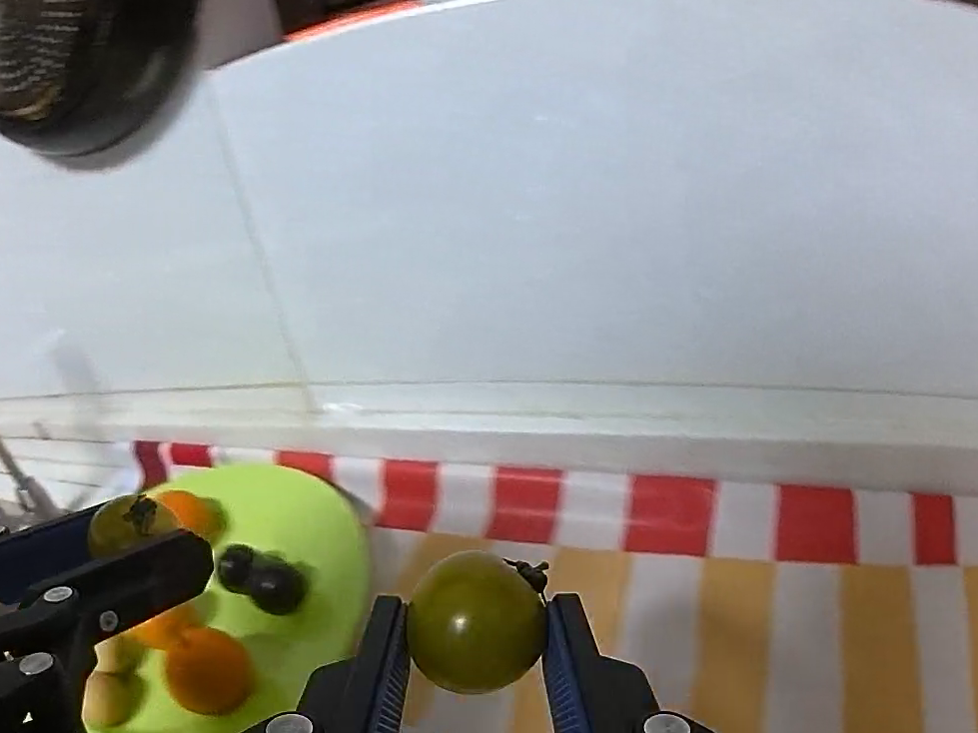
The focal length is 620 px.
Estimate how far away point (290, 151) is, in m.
0.256
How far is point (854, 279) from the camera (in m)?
0.222
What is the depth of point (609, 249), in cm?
25.0
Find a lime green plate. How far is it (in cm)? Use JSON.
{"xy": [280, 510], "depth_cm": 33.1}
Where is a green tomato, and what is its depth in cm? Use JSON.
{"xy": [475, 623], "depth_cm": 10.5}
